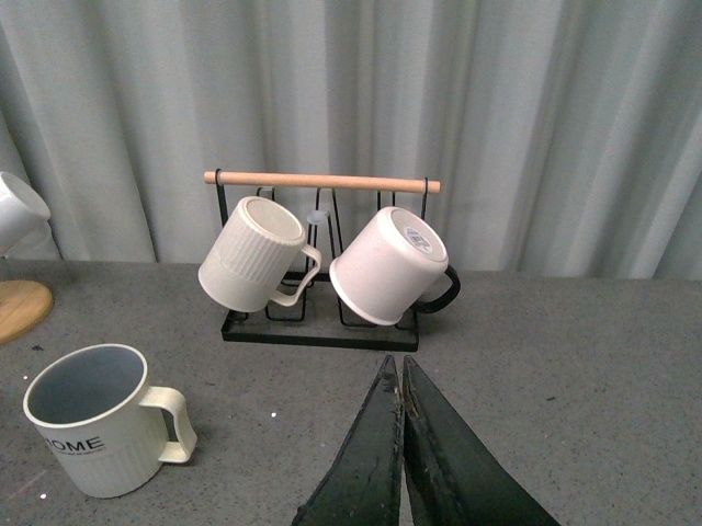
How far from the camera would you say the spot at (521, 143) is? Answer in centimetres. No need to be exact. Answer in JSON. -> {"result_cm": 55}
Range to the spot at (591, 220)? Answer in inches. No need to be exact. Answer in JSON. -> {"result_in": 24}
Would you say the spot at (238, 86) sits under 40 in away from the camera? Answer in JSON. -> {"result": true}
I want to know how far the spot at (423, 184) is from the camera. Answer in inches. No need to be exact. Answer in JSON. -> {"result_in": 18}
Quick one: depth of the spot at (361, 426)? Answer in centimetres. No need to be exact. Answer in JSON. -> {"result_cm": 7}
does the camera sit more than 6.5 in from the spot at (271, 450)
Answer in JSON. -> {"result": true}
